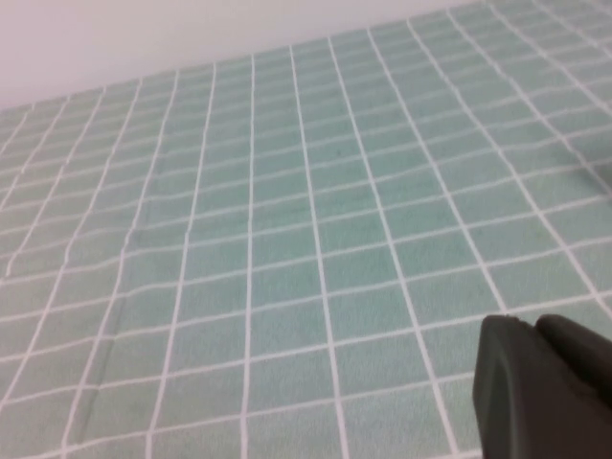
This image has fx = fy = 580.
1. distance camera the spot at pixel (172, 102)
Around 679 mm
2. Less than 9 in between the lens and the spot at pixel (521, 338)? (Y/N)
Y
